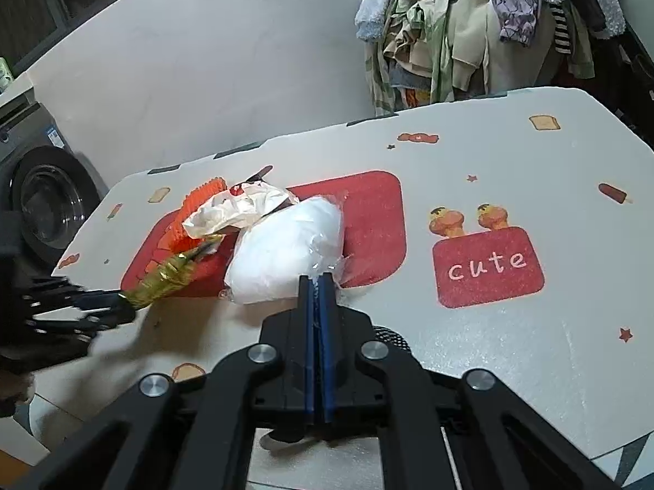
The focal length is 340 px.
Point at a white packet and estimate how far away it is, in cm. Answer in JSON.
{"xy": [298, 240], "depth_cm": 27.3}
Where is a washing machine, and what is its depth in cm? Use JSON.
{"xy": [22, 166], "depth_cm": 84.6}
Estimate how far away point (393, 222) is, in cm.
34.1
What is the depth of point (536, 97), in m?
0.435
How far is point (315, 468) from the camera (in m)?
0.177
